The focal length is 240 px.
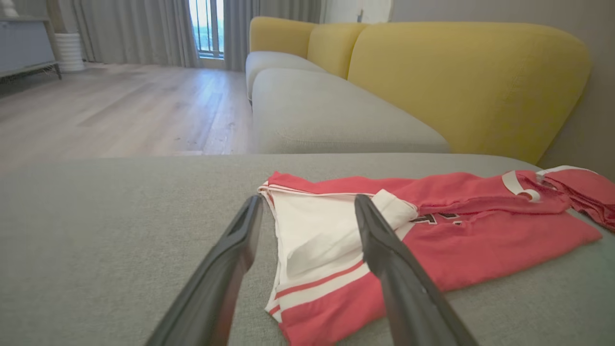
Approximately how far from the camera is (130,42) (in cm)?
280.0

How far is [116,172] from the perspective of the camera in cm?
30.4

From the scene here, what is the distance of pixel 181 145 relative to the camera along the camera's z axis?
1.186 meters

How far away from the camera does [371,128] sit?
0.648m

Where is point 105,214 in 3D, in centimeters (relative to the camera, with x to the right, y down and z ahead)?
(-20.6, 3.2, 23.2)

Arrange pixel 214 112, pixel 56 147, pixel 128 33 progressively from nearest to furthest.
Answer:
pixel 56 147 → pixel 214 112 → pixel 128 33

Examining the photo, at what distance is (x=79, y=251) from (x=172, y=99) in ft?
6.499

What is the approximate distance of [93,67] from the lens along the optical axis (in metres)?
2.499

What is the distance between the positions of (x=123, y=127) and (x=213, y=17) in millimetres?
2518

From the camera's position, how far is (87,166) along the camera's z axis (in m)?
0.310

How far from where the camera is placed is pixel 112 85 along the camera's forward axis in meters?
1.974

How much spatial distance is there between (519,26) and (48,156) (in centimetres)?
175.8

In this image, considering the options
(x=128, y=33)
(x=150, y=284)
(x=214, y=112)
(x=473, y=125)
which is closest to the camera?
(x=150, y=284)

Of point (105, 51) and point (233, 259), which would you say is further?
point (105, 51)

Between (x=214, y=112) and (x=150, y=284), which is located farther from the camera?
(x=214, y=112)

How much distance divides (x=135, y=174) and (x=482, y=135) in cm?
82.3

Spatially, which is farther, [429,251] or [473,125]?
[473,125]

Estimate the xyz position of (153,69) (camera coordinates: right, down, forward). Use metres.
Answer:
(-1.830, -1.346, 2.710)

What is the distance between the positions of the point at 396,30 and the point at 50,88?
2531mm

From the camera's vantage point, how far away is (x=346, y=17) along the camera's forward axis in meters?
2.260

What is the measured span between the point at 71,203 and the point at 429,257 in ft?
1.213

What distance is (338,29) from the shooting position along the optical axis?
1670 mm

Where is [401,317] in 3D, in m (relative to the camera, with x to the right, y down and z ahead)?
(0.025, 0.035, 0.060)
